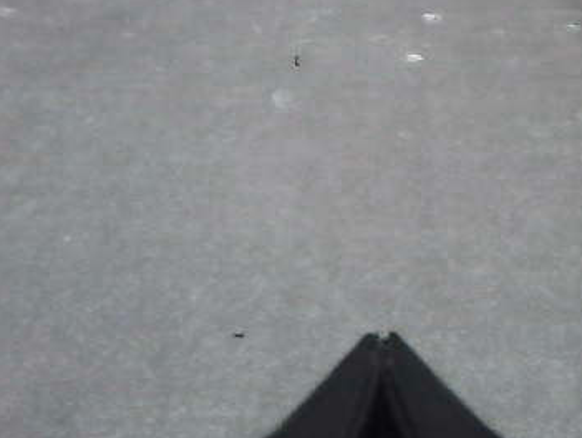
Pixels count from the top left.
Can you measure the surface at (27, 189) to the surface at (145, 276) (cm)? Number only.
8.9
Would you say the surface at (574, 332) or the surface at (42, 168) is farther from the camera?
surface at (42, 168)
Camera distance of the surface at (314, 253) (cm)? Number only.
32.8
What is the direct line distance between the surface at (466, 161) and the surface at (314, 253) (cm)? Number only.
10.7
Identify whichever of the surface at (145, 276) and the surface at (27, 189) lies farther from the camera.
surface at (27, 189)
